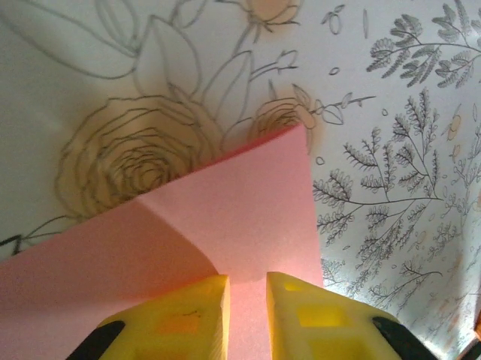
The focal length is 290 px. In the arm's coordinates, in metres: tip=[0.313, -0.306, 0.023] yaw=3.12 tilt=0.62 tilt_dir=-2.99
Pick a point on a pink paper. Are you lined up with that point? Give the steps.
Pink paper: at (237, 219)
Spot straight below the gripper: (241, 280)
Error right in the image ≈ -0.001 m
Error up in the image ≈ 0.024 m
Image right, in the arm's axes = (cos(yaw), sin(yaw)) = (cos(3.12), sin(3.12)) = (-1.000, 0.022)
Image up, in the arm's axes = (-sin(yaw), cos(yaw)) = (-0.022, -1.000)
Move = error right × image right + error up × image up = -0.001 × (-1.000, 0.022) + 0.024 × (-0.022, -1.000) = (0.000, -0.024) m
New position = tip + move = (0.313, -0.306) + (0.000, -0.024) = (0.313, -0.330) m
Distance to move = √(0.000² + (-0.024)²) = 0.024 m
Lined up (within 0.02 m)? 0.024 ≥ 0.02, so no
